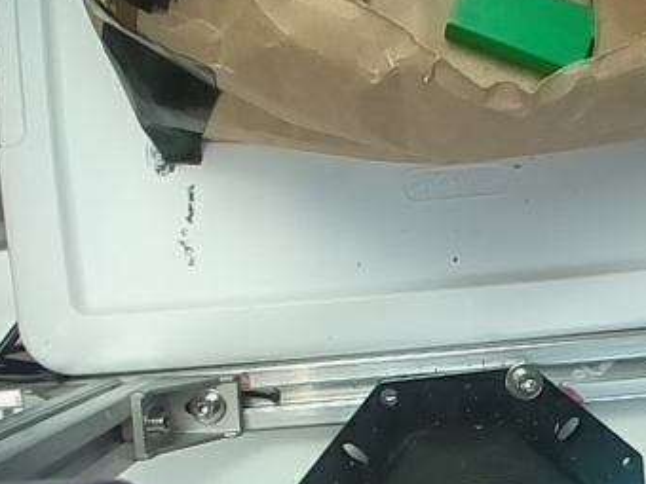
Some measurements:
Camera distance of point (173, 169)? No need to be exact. Around 0.29 m.
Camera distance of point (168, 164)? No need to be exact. Around 0.29 m.
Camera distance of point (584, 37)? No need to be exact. Around 0.25 m.
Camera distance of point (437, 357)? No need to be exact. Around 0.27 m.
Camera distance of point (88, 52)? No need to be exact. Around 0.30 m.
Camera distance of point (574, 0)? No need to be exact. Around 0.26 m.
